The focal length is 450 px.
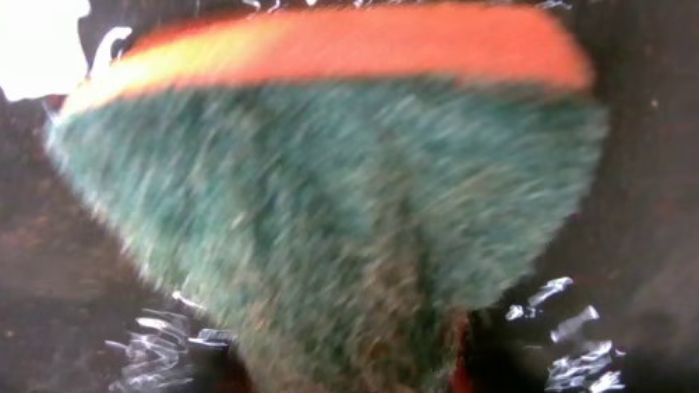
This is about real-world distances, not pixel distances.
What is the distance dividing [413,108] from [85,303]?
0.08m

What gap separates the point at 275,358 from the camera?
0.252 ft

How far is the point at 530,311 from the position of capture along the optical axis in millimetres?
85

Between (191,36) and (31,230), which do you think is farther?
(31,230)

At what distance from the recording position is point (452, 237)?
0.229ft

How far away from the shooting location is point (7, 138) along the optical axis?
79 mm

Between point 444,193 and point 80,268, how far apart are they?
7.4 cm

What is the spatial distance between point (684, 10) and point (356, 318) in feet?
0.21

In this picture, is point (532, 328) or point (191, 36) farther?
point (532, 328)

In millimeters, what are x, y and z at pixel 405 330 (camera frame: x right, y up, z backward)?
(9, -22, -73)

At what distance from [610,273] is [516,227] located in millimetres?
27

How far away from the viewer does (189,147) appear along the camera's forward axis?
0.217 feet

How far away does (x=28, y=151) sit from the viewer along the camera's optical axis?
0.08 m

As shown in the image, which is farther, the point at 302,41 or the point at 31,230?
the point at 31,230

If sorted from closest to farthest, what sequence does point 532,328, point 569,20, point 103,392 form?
point 569,20
point 532,328
point 103,392

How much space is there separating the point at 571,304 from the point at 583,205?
2.3 cm

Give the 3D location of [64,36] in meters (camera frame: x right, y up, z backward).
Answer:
(-0.041, 0.023, -0.066)

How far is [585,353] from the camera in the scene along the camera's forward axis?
0.09 metres

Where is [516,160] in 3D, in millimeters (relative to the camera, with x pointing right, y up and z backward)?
(24, 5, -65)

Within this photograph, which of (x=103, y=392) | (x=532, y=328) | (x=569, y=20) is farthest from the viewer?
(x=103, y=392)

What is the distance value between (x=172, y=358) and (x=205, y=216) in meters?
0.05

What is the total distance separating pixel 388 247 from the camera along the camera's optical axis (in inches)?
2.67

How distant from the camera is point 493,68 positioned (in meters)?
0.06
